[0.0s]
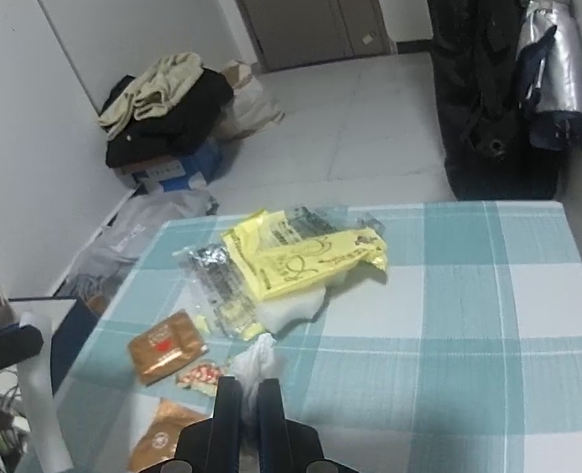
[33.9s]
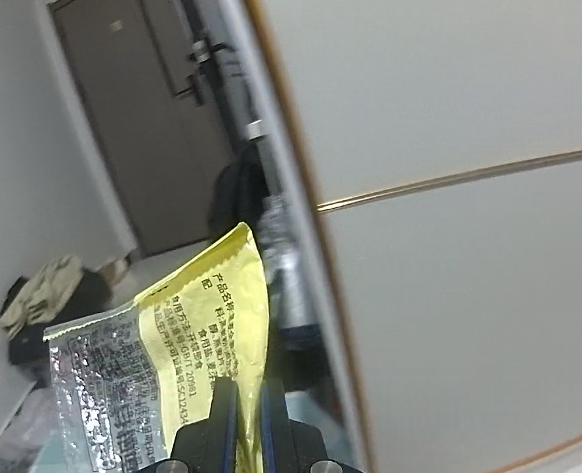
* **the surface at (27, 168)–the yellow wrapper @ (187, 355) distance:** 2.172 m.
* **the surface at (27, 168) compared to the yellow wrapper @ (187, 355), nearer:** The yellow wrapper @ (187, 355).
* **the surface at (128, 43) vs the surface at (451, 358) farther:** The surface at (128, 43).
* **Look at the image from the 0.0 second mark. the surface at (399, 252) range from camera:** 0.337 m.
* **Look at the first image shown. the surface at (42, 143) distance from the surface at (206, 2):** 1.502 m.
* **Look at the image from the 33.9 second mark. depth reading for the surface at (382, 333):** 0.464 m.
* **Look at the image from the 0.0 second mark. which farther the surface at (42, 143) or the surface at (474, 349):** The surface at (42, 143).
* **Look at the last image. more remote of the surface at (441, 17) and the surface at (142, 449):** The surface at (441, 17).
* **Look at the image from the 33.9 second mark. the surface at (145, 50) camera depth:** 2.323 m.
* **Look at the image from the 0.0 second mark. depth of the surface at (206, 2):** 2.072 m.
